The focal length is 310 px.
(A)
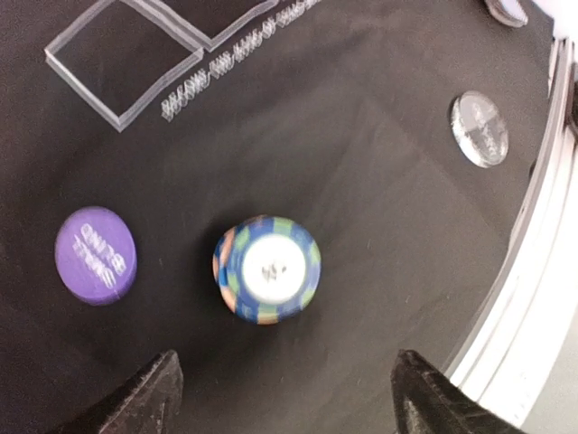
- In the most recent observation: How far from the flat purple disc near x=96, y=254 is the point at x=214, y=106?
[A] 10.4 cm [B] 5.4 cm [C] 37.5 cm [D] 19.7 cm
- A
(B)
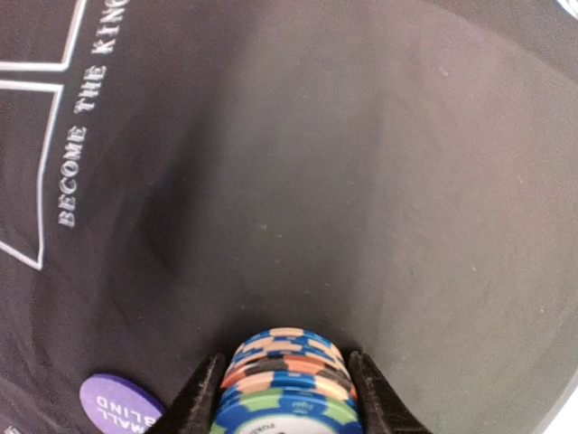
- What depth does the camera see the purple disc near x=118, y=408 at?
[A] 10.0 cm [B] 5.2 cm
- A
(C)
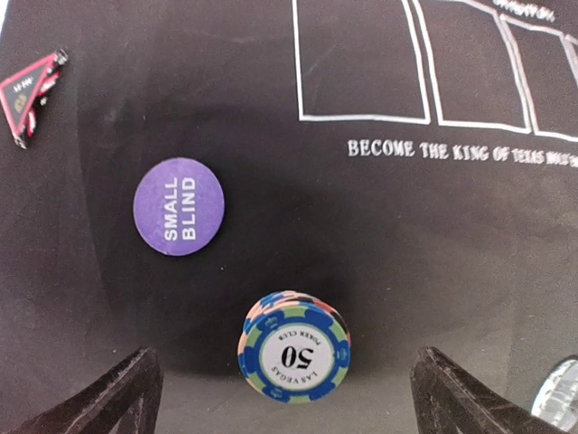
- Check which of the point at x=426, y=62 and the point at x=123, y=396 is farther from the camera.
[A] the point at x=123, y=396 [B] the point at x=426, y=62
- B
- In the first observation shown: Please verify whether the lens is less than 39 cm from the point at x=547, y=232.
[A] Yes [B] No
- A
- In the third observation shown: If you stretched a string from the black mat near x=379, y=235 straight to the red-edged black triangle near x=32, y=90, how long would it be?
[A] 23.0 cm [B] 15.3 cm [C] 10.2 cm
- A
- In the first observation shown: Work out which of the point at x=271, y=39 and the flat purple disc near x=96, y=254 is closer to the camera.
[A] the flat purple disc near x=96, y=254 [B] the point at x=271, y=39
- A
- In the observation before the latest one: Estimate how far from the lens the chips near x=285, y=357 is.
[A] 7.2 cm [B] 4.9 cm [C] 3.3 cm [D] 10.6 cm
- A
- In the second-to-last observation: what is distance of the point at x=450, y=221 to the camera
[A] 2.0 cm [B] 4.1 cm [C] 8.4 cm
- C
